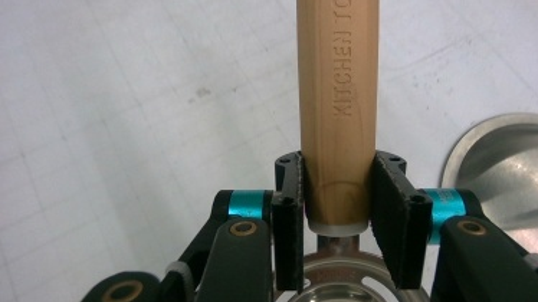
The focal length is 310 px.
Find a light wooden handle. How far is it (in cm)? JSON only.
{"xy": [337, 17], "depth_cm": 8.6}
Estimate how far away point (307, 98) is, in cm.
9.4
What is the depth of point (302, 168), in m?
0.10
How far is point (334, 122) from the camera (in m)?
0.09
